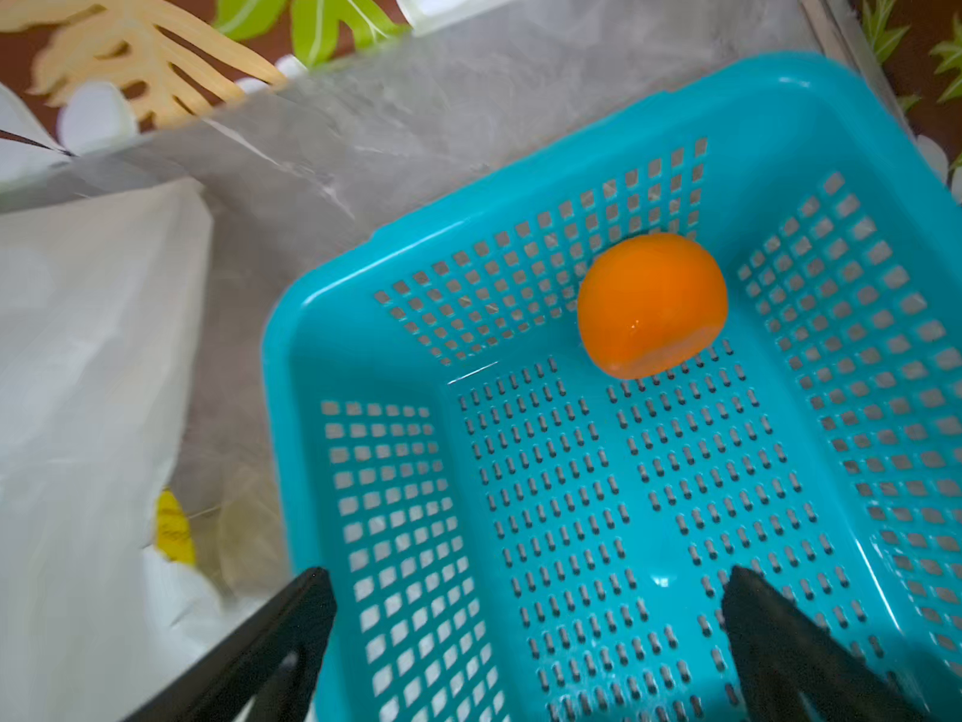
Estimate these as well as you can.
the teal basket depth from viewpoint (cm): 23.6
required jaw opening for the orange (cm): 7.2
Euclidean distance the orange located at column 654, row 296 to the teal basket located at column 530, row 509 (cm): 13.2
